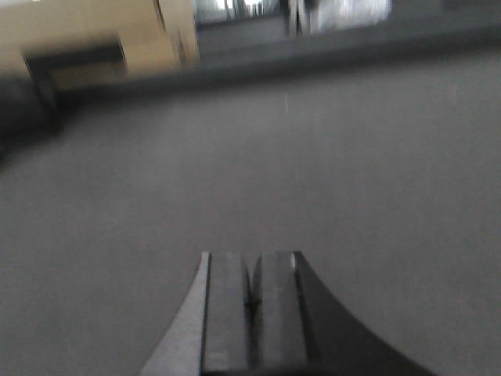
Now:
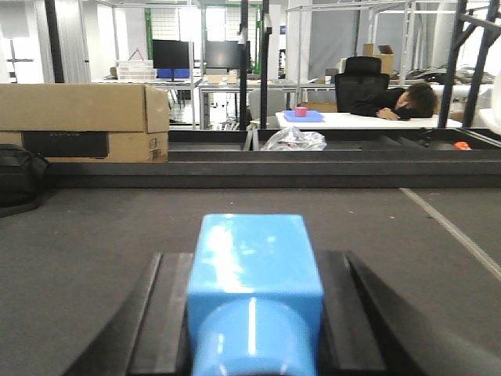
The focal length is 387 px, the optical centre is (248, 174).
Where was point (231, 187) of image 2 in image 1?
[282, 84]
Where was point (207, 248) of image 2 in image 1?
moved
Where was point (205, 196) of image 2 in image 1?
[252, 100]
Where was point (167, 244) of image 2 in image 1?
[214, 176]
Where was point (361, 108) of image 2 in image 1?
out of view
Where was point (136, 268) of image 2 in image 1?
[180, 214]
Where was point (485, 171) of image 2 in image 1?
out of view
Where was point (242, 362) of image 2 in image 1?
out of view
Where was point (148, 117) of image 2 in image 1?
[165, 5]
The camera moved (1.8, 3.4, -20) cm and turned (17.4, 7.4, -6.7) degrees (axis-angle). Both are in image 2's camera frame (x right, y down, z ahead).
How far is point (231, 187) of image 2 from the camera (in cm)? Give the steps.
Match in image 1: (282, 84)
Lens distortion: small
Without the rotation = (282, 84) rotated by (-17.4, -7.4, 6.7) degrees = (235, 205)
Disparity in y = 205 - 187 = 18 px
Pixels from centre = 205 - 174 = 31 px
Depth = (focal length × move down - pixels from centre × move ahead) / disparity = (387 × 3.4 - 31 × (-20)) / 18 = (1315.8 - (-620)) / 18 = 1935.8 / 18 = 107.5 cm
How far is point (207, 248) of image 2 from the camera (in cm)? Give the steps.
Match in image 1: it moved, so can't triangulate
Estimated depth ≈ 9.2 cm
